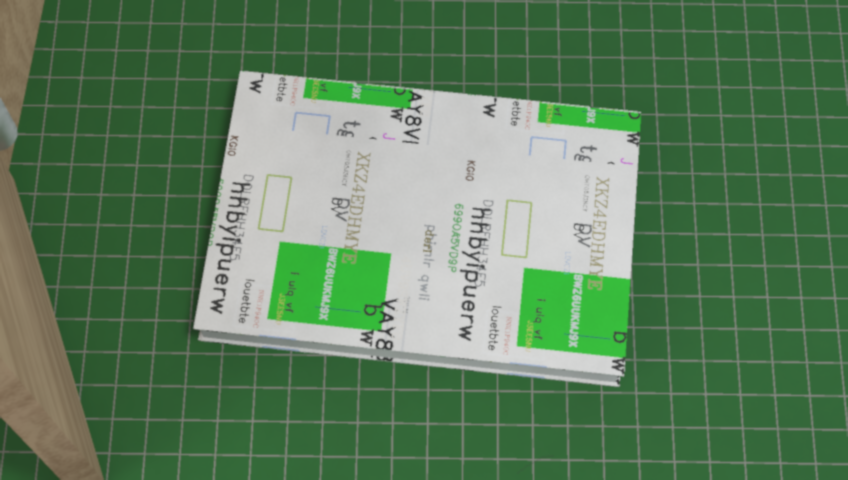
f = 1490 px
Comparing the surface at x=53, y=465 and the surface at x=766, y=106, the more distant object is the surface at x=766, y=106.
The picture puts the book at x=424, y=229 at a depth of twenty-seven inches.
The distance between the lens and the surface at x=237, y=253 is twenty-seven inches.
